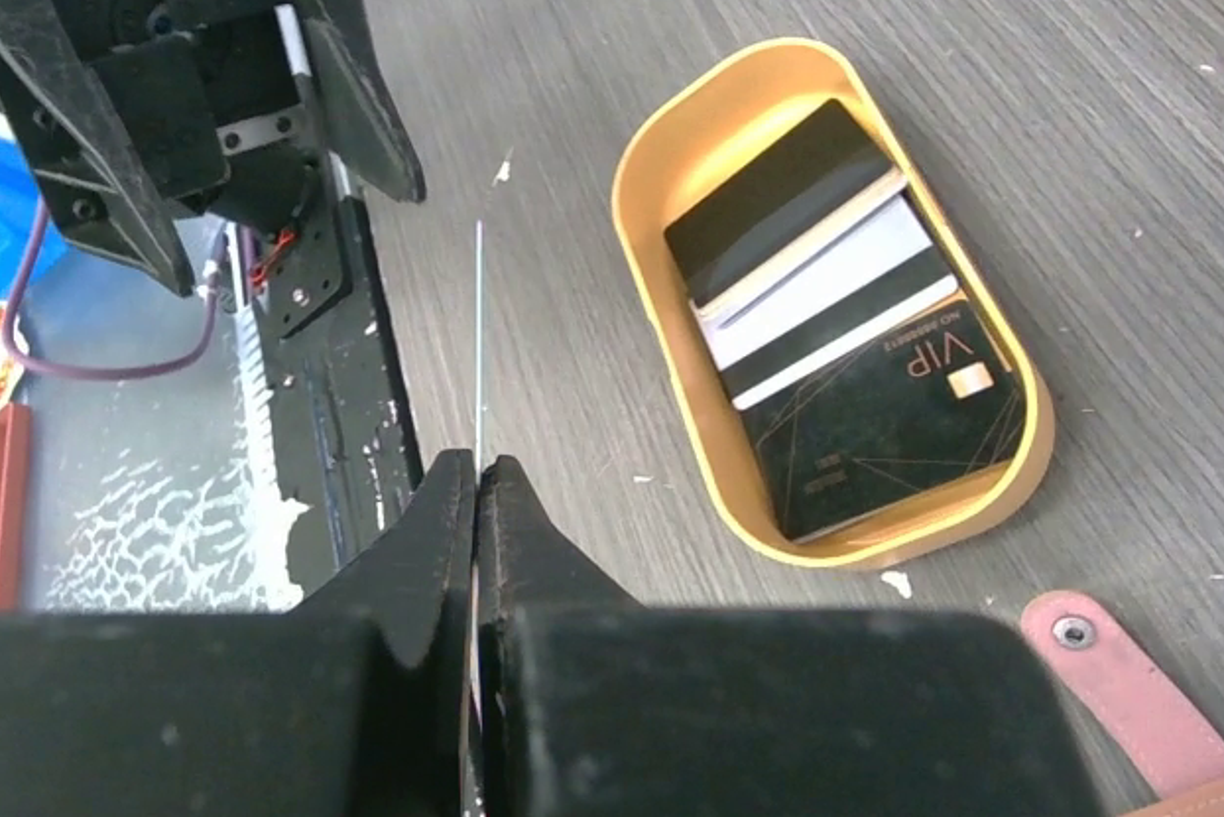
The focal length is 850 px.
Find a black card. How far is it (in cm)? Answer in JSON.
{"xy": [898, 420], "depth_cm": 27.7}
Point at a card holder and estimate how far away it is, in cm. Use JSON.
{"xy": [847, 298], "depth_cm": 29.8}
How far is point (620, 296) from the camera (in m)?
0.39
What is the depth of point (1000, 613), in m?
0.26
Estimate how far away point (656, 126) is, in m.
0.34
